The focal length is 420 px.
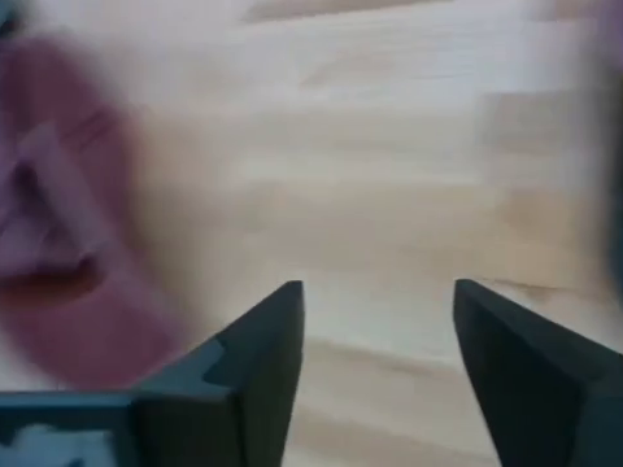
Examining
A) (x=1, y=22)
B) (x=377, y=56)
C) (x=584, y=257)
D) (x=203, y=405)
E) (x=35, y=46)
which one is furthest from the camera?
(x=1, y=22)

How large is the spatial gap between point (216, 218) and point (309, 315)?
0.273 ft

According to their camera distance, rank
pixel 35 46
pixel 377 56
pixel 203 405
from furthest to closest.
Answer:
pixel 35 46 > pixel 377 56 > pixel 203 405

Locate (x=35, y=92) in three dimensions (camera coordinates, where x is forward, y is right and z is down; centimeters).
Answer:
(24.9, -15.4, -7.9)

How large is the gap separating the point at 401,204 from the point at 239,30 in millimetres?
137

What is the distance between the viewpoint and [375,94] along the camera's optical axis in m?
0.214

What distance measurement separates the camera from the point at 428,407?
21.8cm

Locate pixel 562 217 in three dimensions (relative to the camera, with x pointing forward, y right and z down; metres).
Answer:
(0.181, 0.113, -0.007)

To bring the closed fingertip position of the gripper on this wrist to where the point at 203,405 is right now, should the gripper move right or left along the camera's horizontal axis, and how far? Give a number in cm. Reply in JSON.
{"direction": "left", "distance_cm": 3.3}

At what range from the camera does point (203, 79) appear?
25.9 centimetres

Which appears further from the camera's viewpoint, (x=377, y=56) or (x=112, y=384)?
(x=112, y=384)

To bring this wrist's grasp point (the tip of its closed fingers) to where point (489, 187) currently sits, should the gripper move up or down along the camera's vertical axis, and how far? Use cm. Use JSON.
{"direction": "up", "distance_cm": 4.1}

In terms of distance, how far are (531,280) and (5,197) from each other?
0.320 meters

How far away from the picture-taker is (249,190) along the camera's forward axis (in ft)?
0.830

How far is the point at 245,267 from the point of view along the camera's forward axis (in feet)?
0.851

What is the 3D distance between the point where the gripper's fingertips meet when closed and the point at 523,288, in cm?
11.6

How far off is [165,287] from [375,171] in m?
0.163

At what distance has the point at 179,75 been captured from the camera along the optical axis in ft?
0.876

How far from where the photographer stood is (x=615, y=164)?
0.557ft

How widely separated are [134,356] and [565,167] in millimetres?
283

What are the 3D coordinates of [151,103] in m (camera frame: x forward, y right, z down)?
(0.279, -0.102, -0.084)

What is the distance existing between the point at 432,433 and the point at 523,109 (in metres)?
0.170

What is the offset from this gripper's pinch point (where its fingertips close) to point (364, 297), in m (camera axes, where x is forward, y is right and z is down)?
(0.120, 0.009, 0.016)

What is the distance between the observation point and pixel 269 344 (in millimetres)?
74

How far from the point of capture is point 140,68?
0.280 m

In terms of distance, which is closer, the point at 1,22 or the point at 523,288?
the point at 523,288
